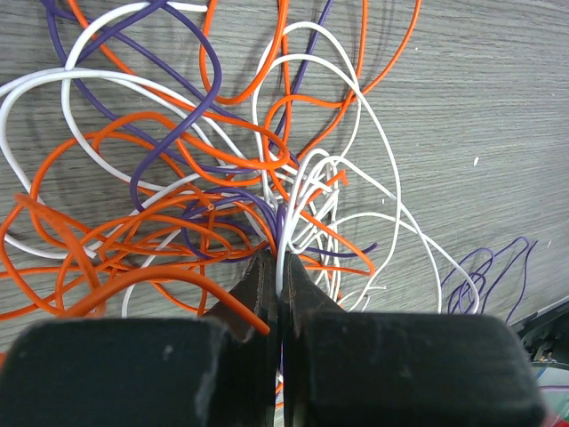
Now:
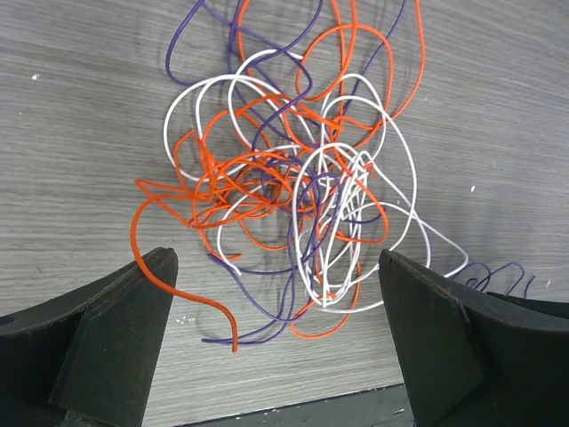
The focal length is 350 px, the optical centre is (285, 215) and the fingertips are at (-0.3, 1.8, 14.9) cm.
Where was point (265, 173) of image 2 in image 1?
[176, 223]
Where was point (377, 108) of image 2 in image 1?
[345, 78]
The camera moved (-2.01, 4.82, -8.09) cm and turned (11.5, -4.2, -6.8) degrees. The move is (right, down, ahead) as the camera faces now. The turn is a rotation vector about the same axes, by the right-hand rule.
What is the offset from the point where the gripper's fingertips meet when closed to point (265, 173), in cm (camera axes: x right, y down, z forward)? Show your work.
In image 1: (176, 223)
Lens distortion: small
With the camera's turn undone = (176, 223) rotated by (-11.5, 4.2, 6.8) degrees = (197, 282)
Disparity in y = 282 - 173 = 109 px
Pixels from centre = 282 - 215 = 67 px
Depth = (focal length × move down - pixels from centre × move ahead) / disparity = (350 × 4.82 - 67 × (-8.09)) / 109 = (1687 - (-542.03)) / 109 = 2229.03 / 109 = 20.4 cm
Right of the camera = (x - centre x) × depth / focal length = (265 - 285) × 20.4 / 350 = -1.2 cm
Down from the camera = (y - centre y) × depth / focal length = (173 - 215) × 20.4 / 350 = -2.4 cm
From the fingertips = (right, down, depth) - fingertips = (-1.2, -2.4, 20.4) - (-0.3, 1.8, 14.9) = (-0.9, -4.2, 5.5) cm
If I closed now, would that point be between the fingertips? no
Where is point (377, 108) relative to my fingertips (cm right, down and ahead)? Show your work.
In image 1: (345, 78)
Lens distortion: small
With the camera's turn undone = (345, 78) rotated by (-11.5, 4.2, 6.8) degrees = (379, 161)
Disparity in y = 161 - 108 = 53 px
Pixels from centre = 161 - 215 = -54 px
Depth = (focal length × move down - pixels from centre × move ahead) / disparity = (350 × 4.82 - (-54) × (-8.09)) / 53 = (1687 - 436.86) / 53 = 1250.14 / 53 = 23.6 cm
Right of the camera = (x - centre x) × depth / focal length = (377 - 285) × 23.6 / 350 = 6.2 cm
Down from the camera = (y - centre y) × depth / focal length = (108 - 215) × 23.6 / 350 = -7.2 cm
From the fingertips = (right, down, depth) - fingertips = (6.2, -7.2, 23.6) - (-0.3, 1.8, 14.9) = (6.5, -9.0, 8.7) cm
If I closed now, would that point be between the fingertips? no
